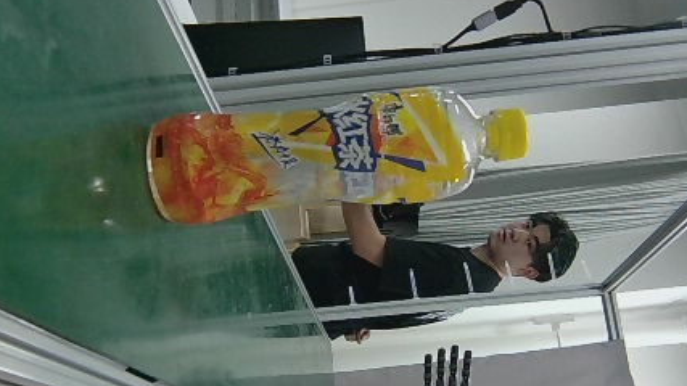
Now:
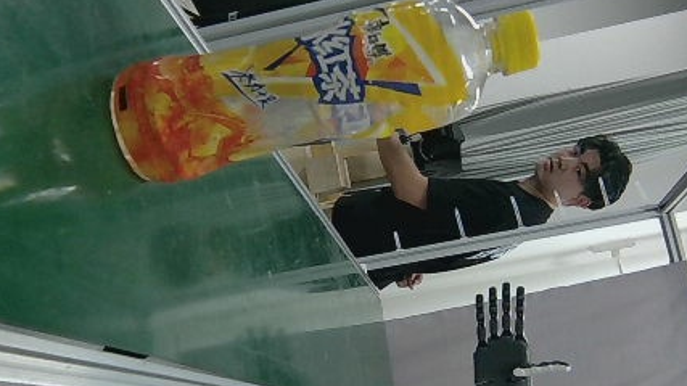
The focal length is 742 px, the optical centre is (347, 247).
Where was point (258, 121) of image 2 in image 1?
[278, 178]
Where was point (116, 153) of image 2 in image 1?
[147, 193]
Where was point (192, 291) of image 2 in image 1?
[188, 326]
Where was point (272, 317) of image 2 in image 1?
[246, 357]
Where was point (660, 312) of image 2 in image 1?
out of view
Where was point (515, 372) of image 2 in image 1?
out of view
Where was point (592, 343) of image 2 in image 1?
out of view
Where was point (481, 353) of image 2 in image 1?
out of view
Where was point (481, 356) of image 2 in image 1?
out of view
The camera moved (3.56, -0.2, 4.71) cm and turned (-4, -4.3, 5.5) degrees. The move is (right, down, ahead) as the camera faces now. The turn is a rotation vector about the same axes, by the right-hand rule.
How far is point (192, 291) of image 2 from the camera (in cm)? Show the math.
Same point in image 1: (188, 326)
Lens distortion: small
Corrected for the turn = (188, 326) rotated by (4, 4.3, -5.5) degrees = (252, 285)
Shift in x = 252 - 192 = 60 px
Pixels from centre = 252 - 347 = -95 px
Depth = (focal length * move right - pixels from centre * move ahead) / shift = (742 * 3.56 - (-95) * 4.71) / 60 = (2641.52 - (-447.45)) / 60 = 3088.97 / 60 = 51.5 cm
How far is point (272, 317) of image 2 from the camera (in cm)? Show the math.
Same point in image 1: (246, 357)
Lens distortion: small
Corrected for the turn = (246, 357) rotated by (4, 4.3, -5.5) degrees = (311, 310)
Shift in x = 311 - 272 = 39 px
Pixels from centre = 311 - 347 = -36 px
Depth = (focal length * move right - pixels from centre * move ahead) / shift = (742 * 3.56 - (-36) * 4.71) / 39 = (2641.52 - (-169.56)) / 39 = 2811.08 / 39 = 72.1 cm
